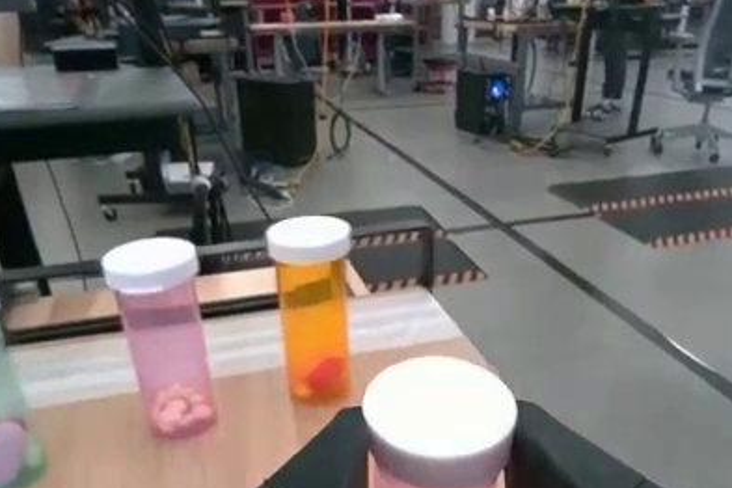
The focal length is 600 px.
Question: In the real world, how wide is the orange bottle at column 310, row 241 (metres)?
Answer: 0.022 m.

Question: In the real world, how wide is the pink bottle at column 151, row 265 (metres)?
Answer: 0.023 m.

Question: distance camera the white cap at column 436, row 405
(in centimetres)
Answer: 10.4 cm.

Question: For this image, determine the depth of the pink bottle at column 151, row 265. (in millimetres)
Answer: 173 mm.

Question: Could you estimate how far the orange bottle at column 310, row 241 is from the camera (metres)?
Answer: 0.189 m.

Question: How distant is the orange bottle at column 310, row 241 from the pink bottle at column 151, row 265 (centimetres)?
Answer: 4.8 cm.

